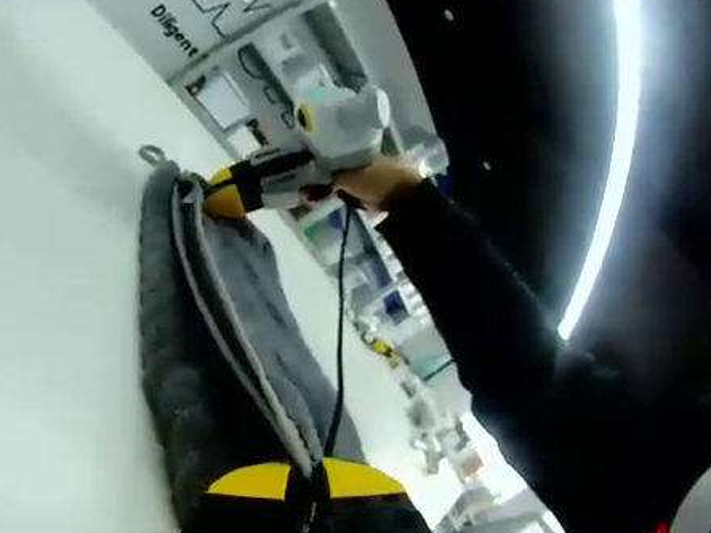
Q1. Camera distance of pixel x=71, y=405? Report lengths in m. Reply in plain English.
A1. The range from the camera to pixel x=71, y=405 is 0.076m.

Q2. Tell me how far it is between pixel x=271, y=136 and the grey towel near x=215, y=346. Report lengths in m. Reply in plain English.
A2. As the crow flies, pixel x=271, y=136 to the grey towel near x=215, y=346 is 2.993m.

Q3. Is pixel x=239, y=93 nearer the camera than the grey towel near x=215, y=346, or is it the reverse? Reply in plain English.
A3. Weighing pixel x=239, y=93 against the grey towel near x=215, y=346 for camera distance, the nearer is the grey towel near x=215, y=346.

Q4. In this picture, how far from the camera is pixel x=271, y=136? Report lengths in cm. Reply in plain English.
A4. The z-distance from the camera to pixel x=271, y=136 is 280.7cm.

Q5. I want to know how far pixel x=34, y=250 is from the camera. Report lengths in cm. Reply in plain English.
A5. From the lens, pixel x=34, y=250 is about 9.5cm away.

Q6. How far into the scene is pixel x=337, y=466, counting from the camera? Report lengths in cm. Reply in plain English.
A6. Looking through the camera, pixel x=337, y=466 is about 8.9cm away.

